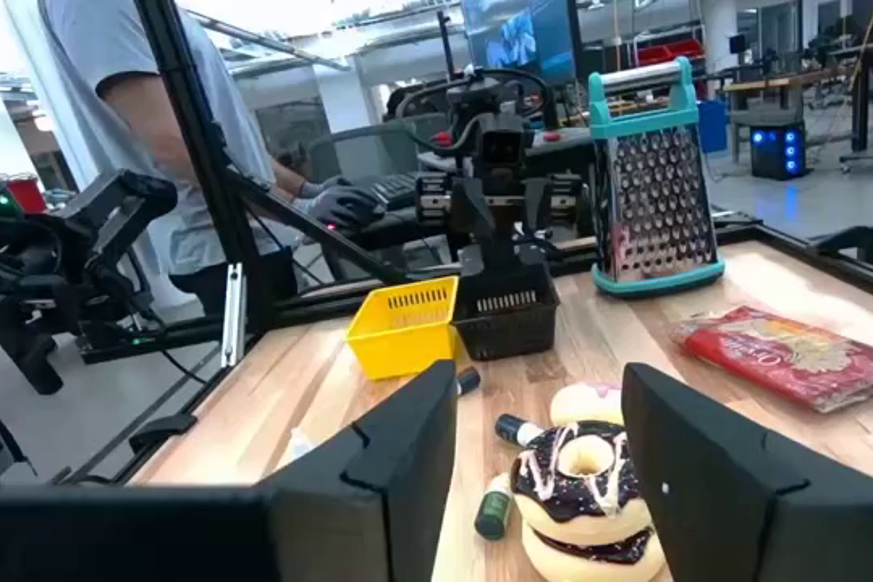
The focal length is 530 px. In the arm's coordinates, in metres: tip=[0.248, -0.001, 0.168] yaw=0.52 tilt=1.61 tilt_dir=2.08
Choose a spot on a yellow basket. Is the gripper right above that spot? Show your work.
Yellow basket: at (400, 332)
Where the gripper would land: below the image
Offset right in the image ≈ -0.127 m
Offset up in the image ≈ 0.386 m
Image right, in the arm's axes = (cos(yaw), sin(yaw)) = (cos(0.52), sin(0.52)) = (0.868, 0.497)
Image up, in the arm's axes = (-sin(yaw), cos(yaw)) = (-0.497, 0.868)
Move = offset right × image right + offset up × image up = -0.127 × (0.868, 0.497) + 0.386 × (-0.497, 0.868) = (-0.302, 0.272) m
Target = tip + move = (0.248, -0.001) + (-0.302, 0.272) = (-0.054, 0.271) m
Distance to move = √((-0.302)² + 0.272²) = 0.406 m
Lined up (within 0.02 m)? 0.406 ≥ 0.02, so no
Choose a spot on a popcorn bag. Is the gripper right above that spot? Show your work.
Popcorn bag: at (820, 369)
Where the gripper would land: below the image
Offset right in the image ≈ 0.209 m
Offset up in the image ≈ 0.259 m
Image right, in the arm's axes = (cos(yaw), sin(yaw)) = (cos(0.52), sin(0.52)) = (0.868, 0.497)
Image up, in the arm's axes = (-sin(yaw), cos(yaw)) = (-0.497, 0.868)
Move = offset right × image right + offset up × image up = 0.209 × (0.868, 0.497) + 0.259 × (-0.497, 0.868) = (0.053, 0.329) m
Target = tip + move = (0.248, -0.001) + (0.053, 0.329) = (0.301, 0.328) m
Distance to move = √(0.053² + 0.329²) = 0.333 m
Lined up (within 0.02 m)? 0.333 ≥ 0.02, so no
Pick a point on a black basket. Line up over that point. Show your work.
Black basket: at (503, 322)
Where the gripper would land: below the image
Offset right in the image ≈ -0.026 m
Offset up in the image ≈ 0.396 m
Image right, in the arm's axes = (cos(yaw), sin(yaw)) = (cos(0.52), sin(0.52)) = (0.868, 0.497)
Image up, in the arm's axes = (-sin(yaw), cos(yaw)) = (-0.497, 0.868)
Move = offset right × image right + offset up × image up = -0.026 × (0.868, 0.497) + 0.396 × (-0.497, 0.868) = (-0.219, 0.331) m
Target = tip + move = (0.248, -0.001) + (-0.219, 0.331) = (0.029, 0.330) m
Distance to move = √((-0.219)² + 0.331²) = 0.397 m
Already lined up (within 0.02 m)? 0.397 ≥ 0.02, so no
